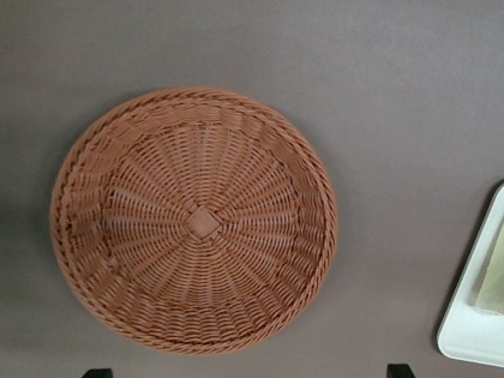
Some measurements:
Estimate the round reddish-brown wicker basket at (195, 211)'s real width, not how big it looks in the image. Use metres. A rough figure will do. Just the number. 0.29
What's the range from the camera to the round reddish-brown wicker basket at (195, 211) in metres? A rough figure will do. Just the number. 0.52
